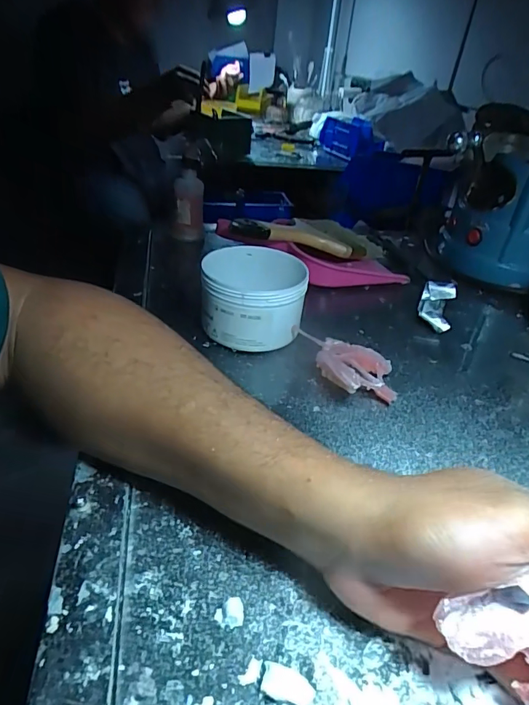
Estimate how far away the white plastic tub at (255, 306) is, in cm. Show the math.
Edge pixels: (200, 282), (308, 282)
True span ≈ 9.6 cm
Apparent span = 308 - 200 = 108 px
Focal length ≈ 450 px
Distance = focal length × true span / apparent span = 450 × 9.6 / 108 = 40.0 cm
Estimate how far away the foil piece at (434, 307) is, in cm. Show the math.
Edge pixels: (437, 282), (438, 333)
True span ≈ 5.4 cm
Apparent span = √((438 - 437)² + (333 - 282)²) = 51 px
Distance = focal length × true span / apparent span = 450 × 5.4 / 51 = 47.6 cm
